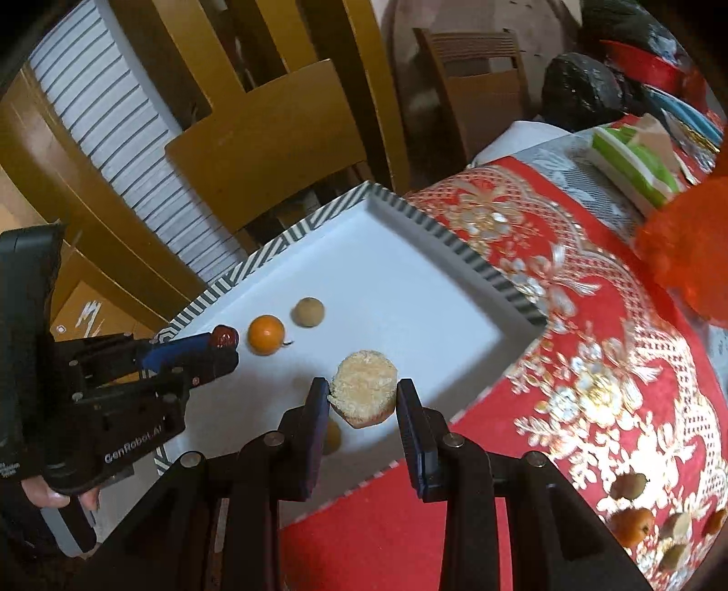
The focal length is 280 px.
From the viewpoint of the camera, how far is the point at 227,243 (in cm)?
66.7

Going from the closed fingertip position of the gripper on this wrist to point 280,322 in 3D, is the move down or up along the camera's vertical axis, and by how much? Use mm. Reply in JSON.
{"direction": "up", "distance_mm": 29}

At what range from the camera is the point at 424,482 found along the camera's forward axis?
6.8cm

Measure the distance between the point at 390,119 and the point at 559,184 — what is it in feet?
1.717

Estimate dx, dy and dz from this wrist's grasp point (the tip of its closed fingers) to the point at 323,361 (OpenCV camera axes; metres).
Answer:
(-0.031, 0.003, 0.098)

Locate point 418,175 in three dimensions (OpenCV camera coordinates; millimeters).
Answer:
(191, -448, 813)

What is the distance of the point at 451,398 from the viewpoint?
0.188 metres

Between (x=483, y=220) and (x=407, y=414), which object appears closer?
(x=407, y=414)

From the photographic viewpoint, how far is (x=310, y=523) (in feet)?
0.543

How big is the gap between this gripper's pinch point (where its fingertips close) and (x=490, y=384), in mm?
87

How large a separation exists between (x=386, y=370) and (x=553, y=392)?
15.0 cm

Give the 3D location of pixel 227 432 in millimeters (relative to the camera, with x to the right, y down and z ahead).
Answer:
(-118, 107, 215)

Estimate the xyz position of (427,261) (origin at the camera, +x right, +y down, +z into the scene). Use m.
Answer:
(0.063, -0.048, 0.249)

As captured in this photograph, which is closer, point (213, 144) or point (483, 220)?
point (483, 220)

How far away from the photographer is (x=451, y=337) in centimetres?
21.1

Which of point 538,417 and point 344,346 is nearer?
point 538,417

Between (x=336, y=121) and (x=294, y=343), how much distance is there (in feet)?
1.715

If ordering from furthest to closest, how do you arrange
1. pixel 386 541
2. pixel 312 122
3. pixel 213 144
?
pixel 312 122
pixel 213 144
pixel 386 541

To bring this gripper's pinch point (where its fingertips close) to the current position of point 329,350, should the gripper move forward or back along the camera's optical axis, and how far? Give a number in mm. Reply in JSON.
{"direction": "forward", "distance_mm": 102}

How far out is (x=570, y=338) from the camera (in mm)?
183

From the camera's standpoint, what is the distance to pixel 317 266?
27.9 centimetres

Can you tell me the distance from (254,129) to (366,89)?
29.1 centimetres

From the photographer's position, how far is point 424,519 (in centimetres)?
15.2

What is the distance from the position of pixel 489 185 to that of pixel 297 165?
0.427 meters

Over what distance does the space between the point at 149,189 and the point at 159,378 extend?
22.92 inches

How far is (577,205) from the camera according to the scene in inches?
9.53

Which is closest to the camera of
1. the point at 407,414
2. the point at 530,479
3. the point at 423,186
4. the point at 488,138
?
the point at 530,479
